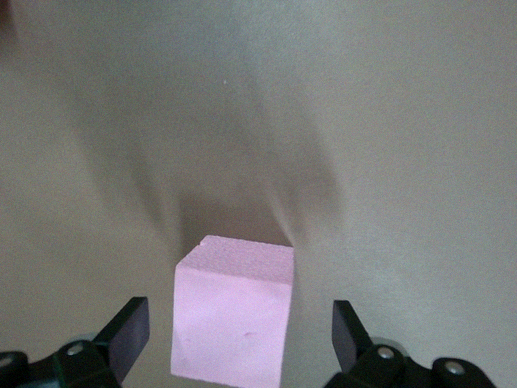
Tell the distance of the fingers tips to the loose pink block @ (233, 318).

About 1.0 centimeters.

